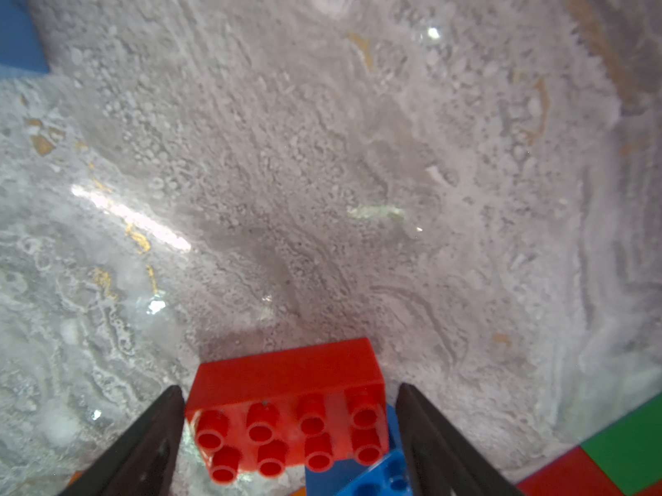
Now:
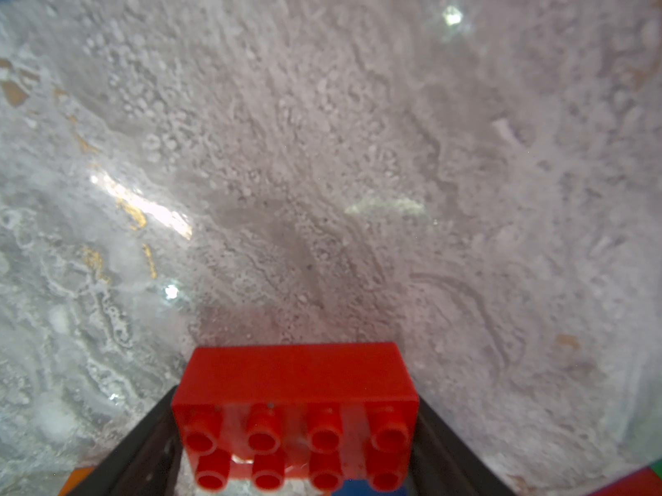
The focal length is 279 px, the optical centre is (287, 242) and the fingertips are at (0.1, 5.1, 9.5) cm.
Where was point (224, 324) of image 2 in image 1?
[216, 332]
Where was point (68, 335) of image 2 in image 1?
[77, 346]
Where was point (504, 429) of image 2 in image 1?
[457, 417]
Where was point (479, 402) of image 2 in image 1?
[435, 394]
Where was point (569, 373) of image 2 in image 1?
[505, 366]
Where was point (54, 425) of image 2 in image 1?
[58, 430]
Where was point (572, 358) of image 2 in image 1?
[506, 353]
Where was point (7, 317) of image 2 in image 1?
[22, 331]
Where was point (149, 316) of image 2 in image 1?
[150, 327]
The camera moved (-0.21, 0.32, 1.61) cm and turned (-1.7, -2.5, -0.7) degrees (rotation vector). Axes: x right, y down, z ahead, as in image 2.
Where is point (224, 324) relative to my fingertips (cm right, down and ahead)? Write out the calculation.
Same point in image 1: (216, 332)
Lens distortion: small
Corrected for the turn = (216, 332) rotated by (1.7, 2.5, 0.7) degrees = (228, 321)
Disparity in x = 228 - 224 = 4 px, too small to triangulate
Estimated depth: about 8.6 cm
Right of the camera = (x - centre x) * depth / focal length = (224 - 287) * 8.6 / 279 = -1.9 cm
Down from the camera = (y - centre y) * depth / focal length = (324 - 242) * 8.6 / 279 = 2.5 cm
From the fingertips = (right, down, depth) - fingertips = (-1.9, 2.5, 8.6) - (0.1, 5.1, 9.5) = (-2.0, -2.6, -0.9) cm
Between the fingers? no
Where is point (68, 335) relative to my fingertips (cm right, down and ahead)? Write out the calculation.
Same point in image 1: (77, 346)
Lens distortion: small
Corrected for the turn = (77, 346) rotated by (1.7, 2.5, 0.7) degrees = (96, 331)
Disparity in x = 96 - 68 = 28 px
Pixels from centre = 96 - 287 = -191 px
Depth = (focal length * move right - pixels from centre * move ahead) / disparity = (279 * (-0.21) - (-191) * 1.61) / 28 = (-58.59 - (-307.51)) / 28 = 248.92 / 28 = 8.9 cm
Right of the camera: about -7.0 cm
Down from the camera: about 2.8 cm
From the fingertips = (right, down, depth) - fingertips = (-7.0, 2.8, 8.9) - (0.1, 5.1, 9.5) = (-7.1, -2.3, -0.6) cm
Between the fingers? no
